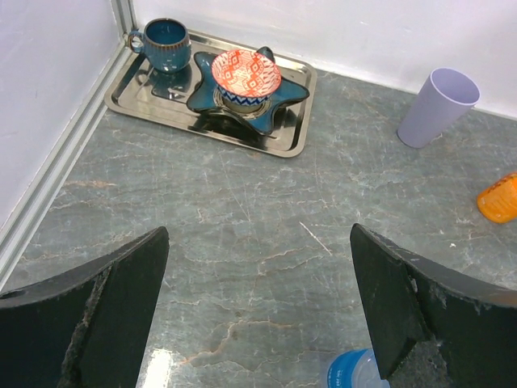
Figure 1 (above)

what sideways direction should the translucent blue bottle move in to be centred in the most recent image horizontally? Left
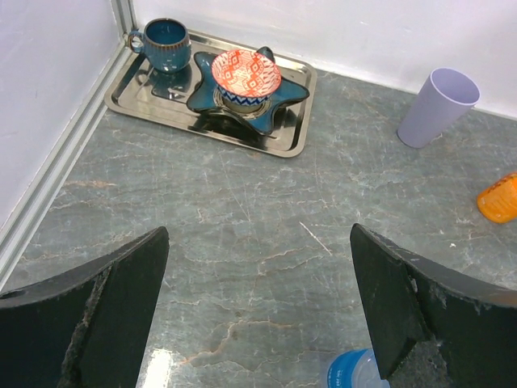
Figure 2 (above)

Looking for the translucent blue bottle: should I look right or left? Right
